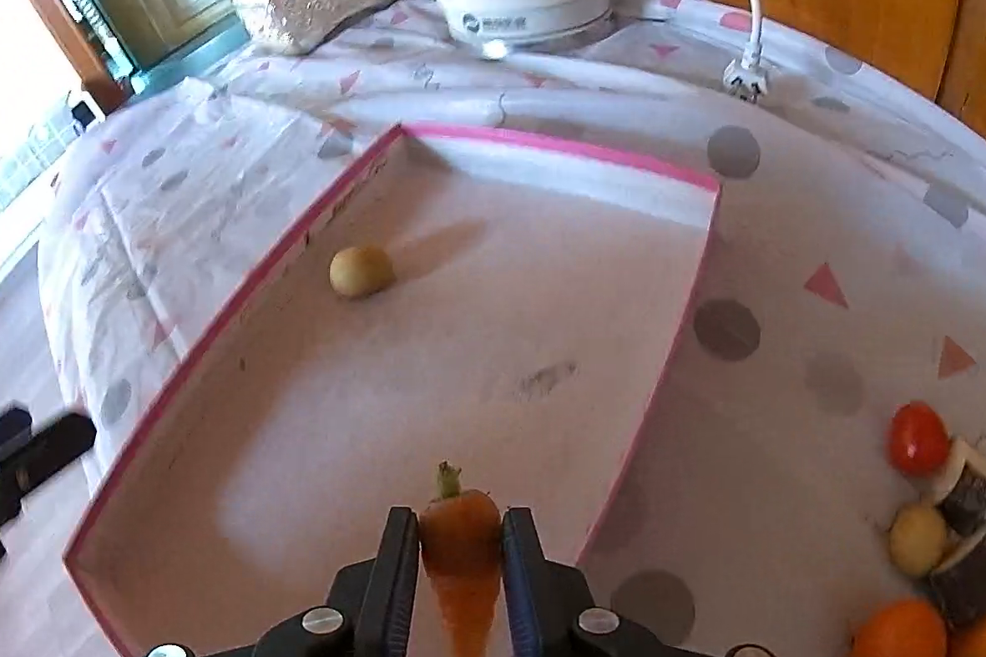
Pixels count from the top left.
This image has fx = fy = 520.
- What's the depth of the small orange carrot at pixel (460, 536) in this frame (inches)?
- 4.4in
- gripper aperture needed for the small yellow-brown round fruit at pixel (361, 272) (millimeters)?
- 30mm
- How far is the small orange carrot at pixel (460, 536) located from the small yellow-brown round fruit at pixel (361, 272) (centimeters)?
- 15.1cm
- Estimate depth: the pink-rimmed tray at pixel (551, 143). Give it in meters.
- 0.237m
